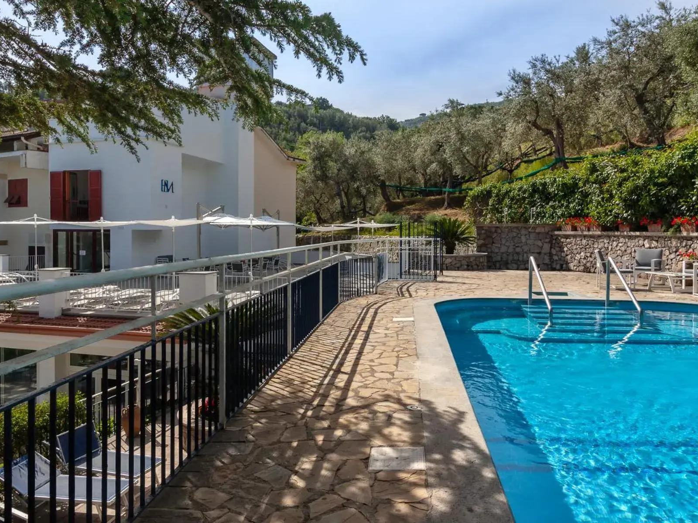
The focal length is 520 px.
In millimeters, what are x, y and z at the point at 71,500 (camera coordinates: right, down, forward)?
(-1150, 992, 2116)

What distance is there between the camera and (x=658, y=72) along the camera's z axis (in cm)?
2411

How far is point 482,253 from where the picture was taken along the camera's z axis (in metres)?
20.4

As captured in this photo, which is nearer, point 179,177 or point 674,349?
point 674,349

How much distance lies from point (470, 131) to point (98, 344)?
2893 cm

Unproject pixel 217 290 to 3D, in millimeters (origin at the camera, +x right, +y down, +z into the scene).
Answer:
(-1015, 223, 3975)

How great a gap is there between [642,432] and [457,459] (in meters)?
2.77

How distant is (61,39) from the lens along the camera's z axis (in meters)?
4.14

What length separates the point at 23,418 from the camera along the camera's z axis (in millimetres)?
7816

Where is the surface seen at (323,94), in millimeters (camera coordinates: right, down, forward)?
(-253, -1614, 5018)

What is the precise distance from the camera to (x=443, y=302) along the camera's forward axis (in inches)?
445

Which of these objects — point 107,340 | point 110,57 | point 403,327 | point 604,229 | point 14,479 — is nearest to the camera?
point 14,479

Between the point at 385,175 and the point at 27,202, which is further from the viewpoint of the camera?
the point at 385,175

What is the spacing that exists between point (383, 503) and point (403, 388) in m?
2.21

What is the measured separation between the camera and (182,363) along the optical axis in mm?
3135

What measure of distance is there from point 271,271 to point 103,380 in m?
15.4

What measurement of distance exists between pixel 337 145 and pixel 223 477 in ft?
125

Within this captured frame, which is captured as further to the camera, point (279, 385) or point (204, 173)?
point (204, 173)

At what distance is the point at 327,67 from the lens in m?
3.86

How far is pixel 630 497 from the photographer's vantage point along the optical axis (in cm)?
385

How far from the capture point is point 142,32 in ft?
13.2

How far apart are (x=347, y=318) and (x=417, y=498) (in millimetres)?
6167

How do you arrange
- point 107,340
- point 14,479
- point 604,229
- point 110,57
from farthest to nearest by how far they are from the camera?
point 604,229, point 107,340, point 110,57, point 14,479
